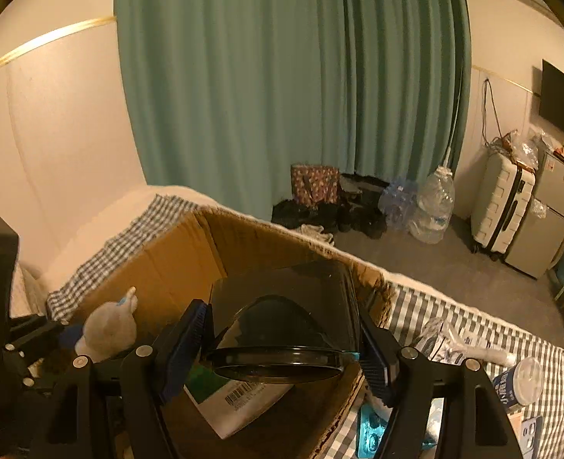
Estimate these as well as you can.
(1) The surface at (248, 132) to the surface at (366, 109), how far? Roughly is fine.
Solution: Close to 1.1 meters.
(2) Distance between the surface at (356, 198) and the surface at (416, 268) please
Roughly is fine.
Solution: Roughly 0.7 meters.
(3) How far is the surface at (328, 54) from me, looking through this camera? Roughly is fine.
Solution: Roughly 1.3 meters.
